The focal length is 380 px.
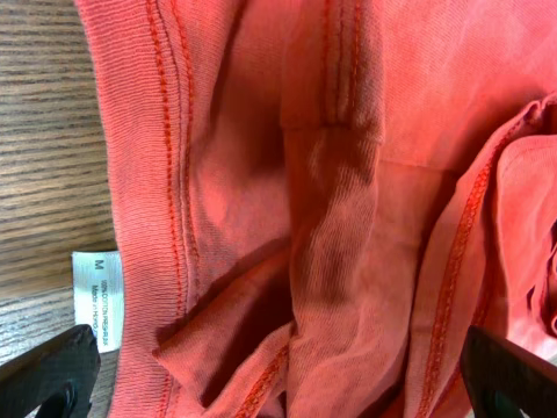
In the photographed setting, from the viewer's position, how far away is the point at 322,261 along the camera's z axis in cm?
10.2

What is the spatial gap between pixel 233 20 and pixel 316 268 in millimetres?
72

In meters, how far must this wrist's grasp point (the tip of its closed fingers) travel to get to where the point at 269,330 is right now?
0.040

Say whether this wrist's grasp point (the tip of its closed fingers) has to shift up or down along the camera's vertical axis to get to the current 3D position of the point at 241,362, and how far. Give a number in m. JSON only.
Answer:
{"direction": "down", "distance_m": 0.019}

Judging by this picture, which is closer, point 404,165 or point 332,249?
point 332,249

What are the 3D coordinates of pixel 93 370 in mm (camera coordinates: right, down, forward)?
(-46, 41, 94)

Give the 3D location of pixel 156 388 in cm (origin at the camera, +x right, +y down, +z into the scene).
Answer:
(-4.2, 6.2, 13.0)

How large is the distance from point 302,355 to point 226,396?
31 millimetres

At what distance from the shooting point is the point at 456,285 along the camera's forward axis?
0.138 metres

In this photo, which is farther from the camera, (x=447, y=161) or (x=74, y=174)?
(x=447, y=161)

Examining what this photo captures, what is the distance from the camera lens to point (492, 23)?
0.472ft

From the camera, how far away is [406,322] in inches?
5.48

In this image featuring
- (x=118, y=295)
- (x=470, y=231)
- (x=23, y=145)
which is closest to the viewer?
(x=23, y=145)

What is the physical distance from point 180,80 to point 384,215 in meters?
0.085

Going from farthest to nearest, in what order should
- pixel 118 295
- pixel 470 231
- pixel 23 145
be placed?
pixel 470 231 > pixel 118 295 > pixel 23 145

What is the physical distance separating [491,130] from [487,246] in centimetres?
5.2

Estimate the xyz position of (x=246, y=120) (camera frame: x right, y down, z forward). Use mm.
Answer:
(-10, -27, 115)

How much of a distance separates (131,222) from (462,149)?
0.432ft

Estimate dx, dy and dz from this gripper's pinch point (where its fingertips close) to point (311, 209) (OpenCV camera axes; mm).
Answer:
(9, -34, 5)

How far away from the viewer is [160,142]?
0.102 metres

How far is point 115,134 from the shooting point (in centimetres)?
9.8

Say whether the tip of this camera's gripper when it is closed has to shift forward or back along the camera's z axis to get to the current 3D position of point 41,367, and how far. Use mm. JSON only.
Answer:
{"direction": "back", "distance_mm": 22}

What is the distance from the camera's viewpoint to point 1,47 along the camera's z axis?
0.287 ft

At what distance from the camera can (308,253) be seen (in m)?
0.101

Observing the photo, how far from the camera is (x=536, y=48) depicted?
0.158 metres

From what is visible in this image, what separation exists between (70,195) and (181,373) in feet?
0.216

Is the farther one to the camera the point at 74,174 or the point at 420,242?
the point at 420,242
